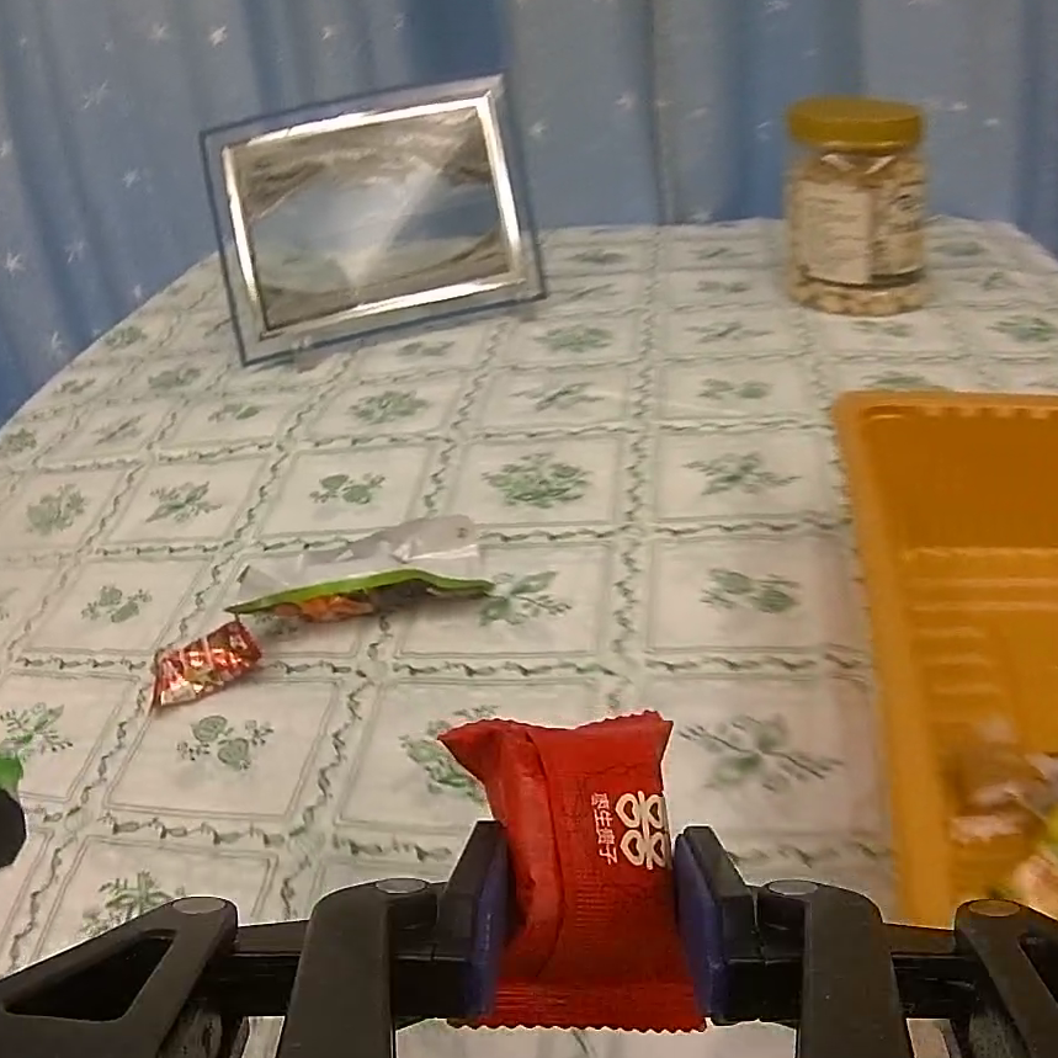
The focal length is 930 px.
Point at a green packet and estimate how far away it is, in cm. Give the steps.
Pixel: (413, 561)
Edge pixels: (238, 592), (482, 552)
Size in the image = sqrt((482 - 238)**2 + (592 - 552)**2) = 247 px
Actual size ~ 11.0 cm
Distance from the camera = focal length * actual size / size in the image = 930 * 11.0 / 247 = 41.4 cm
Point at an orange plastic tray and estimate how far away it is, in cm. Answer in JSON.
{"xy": [1001, 516], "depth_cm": 37.4}
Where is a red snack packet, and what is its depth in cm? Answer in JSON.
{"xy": [578, 799], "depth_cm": 14.1}
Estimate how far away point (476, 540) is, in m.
0.413
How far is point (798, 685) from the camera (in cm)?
33.7
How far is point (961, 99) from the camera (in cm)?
69.6
